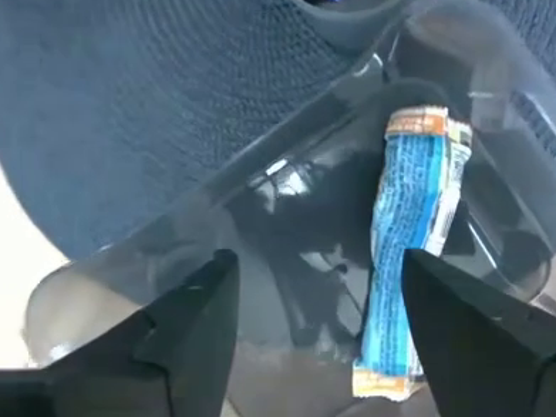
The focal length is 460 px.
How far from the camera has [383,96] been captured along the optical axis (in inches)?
8.24

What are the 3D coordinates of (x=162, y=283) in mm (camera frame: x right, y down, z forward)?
(-57, 37, 231)

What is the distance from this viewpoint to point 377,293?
0.201m

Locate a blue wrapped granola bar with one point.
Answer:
[405, 198]

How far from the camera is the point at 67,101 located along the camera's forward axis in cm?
25.0

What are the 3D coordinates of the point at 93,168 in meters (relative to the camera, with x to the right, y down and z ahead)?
(-0.099, -0.021, 0.249)

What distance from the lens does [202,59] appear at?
0.766 ft

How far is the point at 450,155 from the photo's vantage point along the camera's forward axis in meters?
0.193

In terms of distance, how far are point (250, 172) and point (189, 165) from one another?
33 millimetres

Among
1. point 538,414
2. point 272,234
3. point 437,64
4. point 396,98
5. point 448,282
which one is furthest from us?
point 272,234

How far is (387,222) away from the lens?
196 millimetres

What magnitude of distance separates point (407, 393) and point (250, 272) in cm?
9.2

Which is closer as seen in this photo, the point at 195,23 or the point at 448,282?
the point at 448,282

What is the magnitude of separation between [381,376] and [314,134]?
11.4 cm

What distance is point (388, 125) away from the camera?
20.1cm

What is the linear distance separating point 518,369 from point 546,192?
0.169 meters

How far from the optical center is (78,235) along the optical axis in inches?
9.98

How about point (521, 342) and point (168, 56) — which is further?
point (168, 56)
